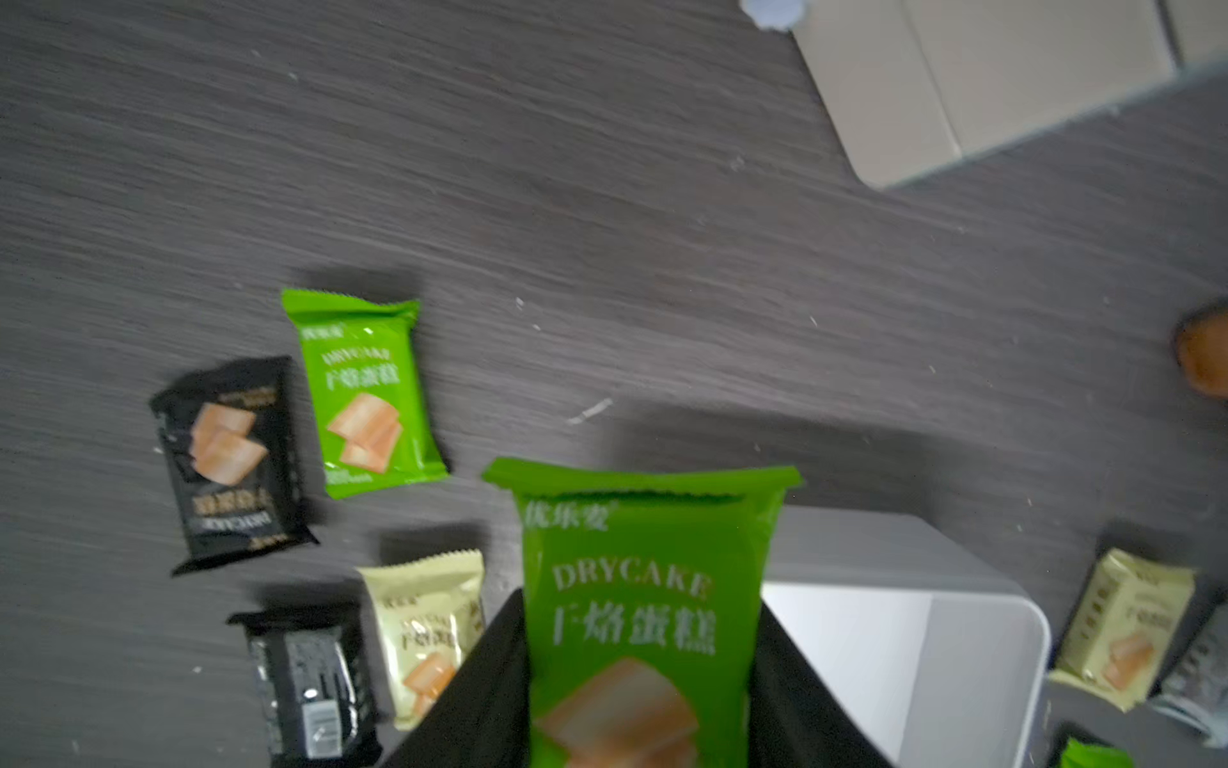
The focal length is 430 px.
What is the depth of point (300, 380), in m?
0.19
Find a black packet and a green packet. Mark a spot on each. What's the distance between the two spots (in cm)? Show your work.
Black packet: pixel (240, 516), depth ≈ 18.0 cm
Green packet: pixel (377, 443), depth ≈ 18.2 cm
Gap across the image ≈ 6.3 cm
Depth gap = 18.2 - 18.0 = 0.2 cm
Total distance = √(gap across the image² + depth gap²) = √(6.3² + 0.2²) = 6.3 cm
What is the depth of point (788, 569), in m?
0.16
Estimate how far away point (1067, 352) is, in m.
0.21
